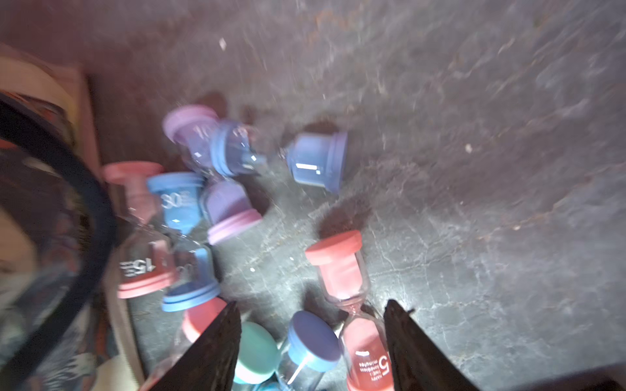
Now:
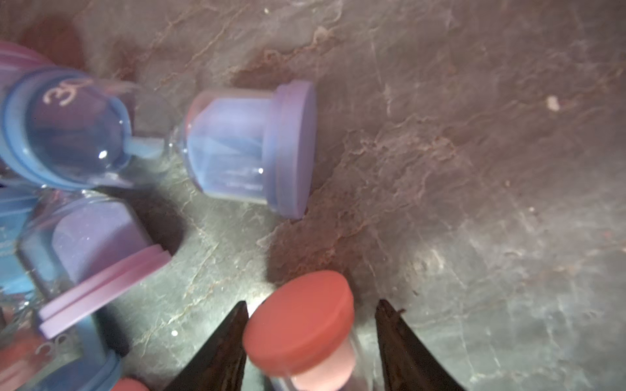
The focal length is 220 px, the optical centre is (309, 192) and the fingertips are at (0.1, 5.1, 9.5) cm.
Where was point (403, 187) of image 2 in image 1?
[391, 187]
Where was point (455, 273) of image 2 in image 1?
[421, 238]
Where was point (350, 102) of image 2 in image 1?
[364, 142]
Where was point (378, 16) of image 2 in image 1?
[379, 102]
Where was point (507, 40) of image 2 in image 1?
[443, 117]
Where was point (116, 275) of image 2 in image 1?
[240, 218]
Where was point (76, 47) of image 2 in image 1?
[224, 107]
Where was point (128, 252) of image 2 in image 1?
[244, 209]
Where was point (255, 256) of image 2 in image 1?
[307, 223]
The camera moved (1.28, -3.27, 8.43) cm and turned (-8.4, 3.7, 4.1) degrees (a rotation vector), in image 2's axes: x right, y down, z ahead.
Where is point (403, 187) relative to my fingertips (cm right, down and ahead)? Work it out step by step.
Match in image 1: (391, 187)
Lens distortion: small
Without the rotation = (391, 187) rotated by (8.4, -3.7, -4.1) degrees = (375, 150)
Disparity in y = 150 - 187 = -37 px
Pixels from centre = 150 - 192 = -42 px
Depth = (focal length * move down - pixels from centre * move ahead) / disparity = (220 * (-3.27) - (-42) * 8.43) / (-37) = (-719.4 - (-354.06)) / (-37) = -365.34 / (-37) = 9.9 cm
Right of the camera = (x - centre x) * depth / focal length = (403 - 309) * 9.9 / 220 = 4.2 cm
Down from the camera = (y - centre y) * depth / focal length = (187 - 192) * 9.9 / 220 = -0.2 cm
Offset = (right, down, depth) - fingertips = (4.2, -0.2, 9.9) - (0.1, 5.1, 9.5) = (4.1, -5.3, 0.4) cm
Between the fingers? no
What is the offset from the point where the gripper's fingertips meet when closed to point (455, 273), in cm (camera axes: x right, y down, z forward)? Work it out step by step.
Match in image 1: (421, 238)
Lens distortion: small
Without the rotation = (421, 238) rotated by (8.4, -3.7, -4.1) degrees = (404, 197)
Disparity in y = 197 - 273 = -76 px
Pixels from centre = 197 - 192 = 5 px
Depth = (focal length * move down - pixels from centre * move ahead) / disparity = (220 * (-3.27) - 5 * 8.43) / (-76) = (-719.4 - 42.15) / (-76) = -761.55 / (-76) = 10.0 cm
Right of the camera ≈ 6.7 cm
Down from the camera ≈ 3.5 cm
Offset = (right, down, depth) - fingertips = (6.7, 3.5, 10.0) - (0.1, 5.1, 9.5) = (6.6, -1.6, 0.5) cm
Between the fingers? no
